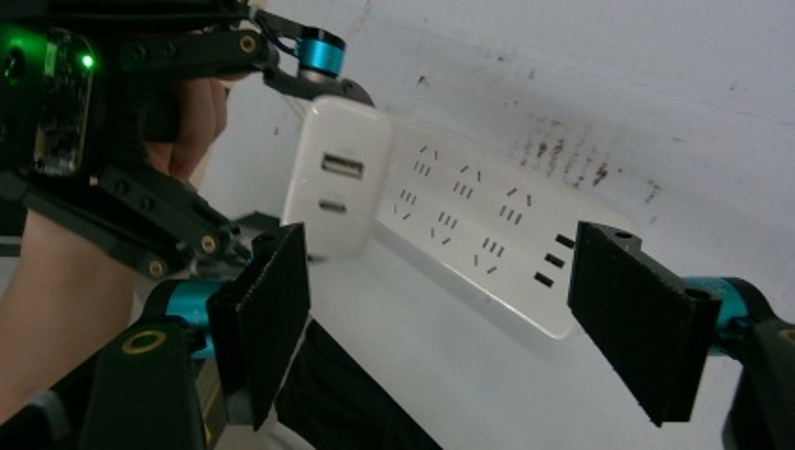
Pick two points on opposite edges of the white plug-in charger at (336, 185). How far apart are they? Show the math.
Physical size ≈ 5.8 cm
Endpoints: (321, 255), (355, 103)
Size in pixels = √((355 − 321)² + (255 − 103)²) = 156 px
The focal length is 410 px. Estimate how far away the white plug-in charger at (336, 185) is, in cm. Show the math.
Depth = focal length × physical size / size in pixels = 410 × 5.8 / 156 = 15.2 cm
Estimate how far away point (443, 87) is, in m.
0.358
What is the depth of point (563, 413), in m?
0.271
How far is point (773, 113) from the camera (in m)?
0.226
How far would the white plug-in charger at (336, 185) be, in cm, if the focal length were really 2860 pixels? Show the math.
Depth = focal length × physical size / size in pixels = 2860 × 5.8 / 156 = 106.3 cm
